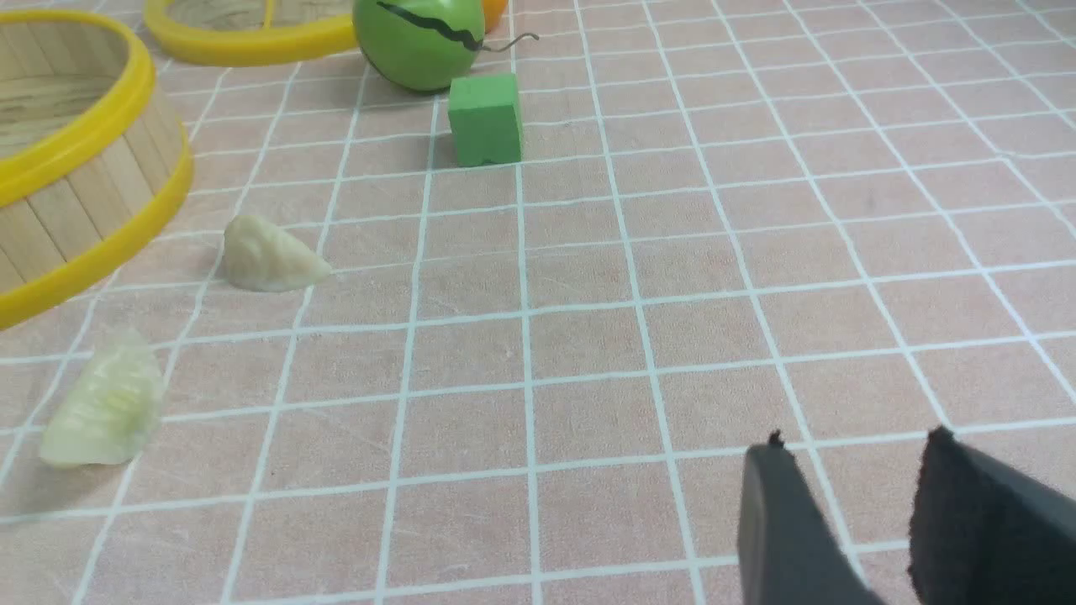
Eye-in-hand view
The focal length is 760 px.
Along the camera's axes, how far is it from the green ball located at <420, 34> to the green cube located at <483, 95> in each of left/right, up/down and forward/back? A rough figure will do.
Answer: 4 centimeters to the right, then 4 centimeters down, then 3 centimeters back
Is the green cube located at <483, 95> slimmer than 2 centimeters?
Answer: nope
